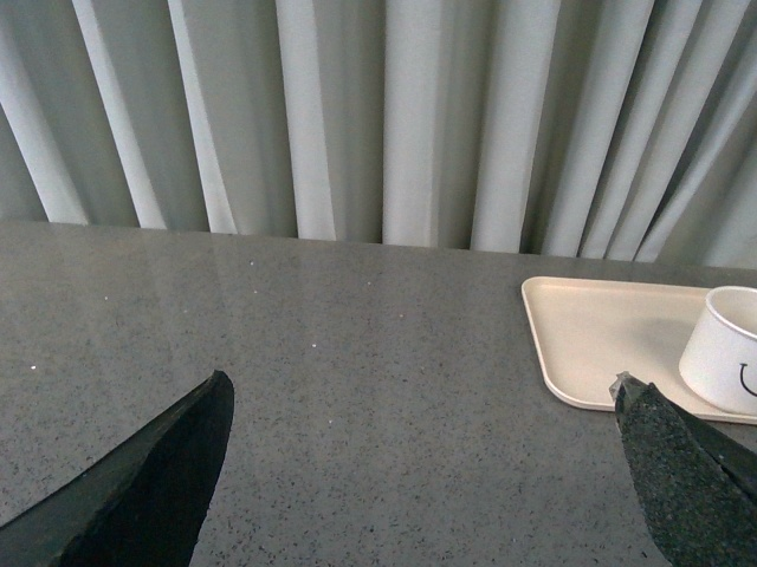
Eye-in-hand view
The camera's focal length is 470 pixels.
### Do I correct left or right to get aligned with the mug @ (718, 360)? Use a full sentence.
In this image, the mug @ (718, 360) sits on the gripper's right.

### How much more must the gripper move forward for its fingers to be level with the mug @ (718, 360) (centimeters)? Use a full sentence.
The along-axis distance from the fingertips to the mug @ (718, 360) works out to 23.5 cm.

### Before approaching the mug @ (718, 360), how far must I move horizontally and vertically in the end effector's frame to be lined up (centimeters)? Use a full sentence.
The sideways and vertical offset from the gripper's axis to the mug @ (718, 360) is 28.0 cm right and 18.0 cm down.

